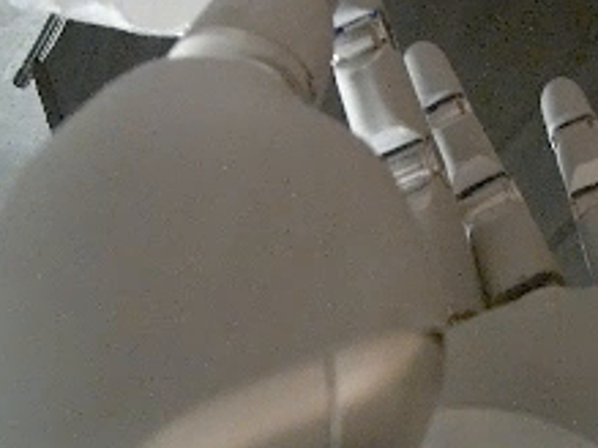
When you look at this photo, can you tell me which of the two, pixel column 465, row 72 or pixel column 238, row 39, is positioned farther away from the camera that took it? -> pixel column 465, row 72
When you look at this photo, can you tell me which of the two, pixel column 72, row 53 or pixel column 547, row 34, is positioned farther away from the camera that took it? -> pixel column 72, row 53
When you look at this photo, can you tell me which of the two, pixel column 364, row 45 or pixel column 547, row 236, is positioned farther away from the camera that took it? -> pixel column 547, row 236
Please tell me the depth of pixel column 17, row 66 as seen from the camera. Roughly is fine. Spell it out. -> forty-nine inches
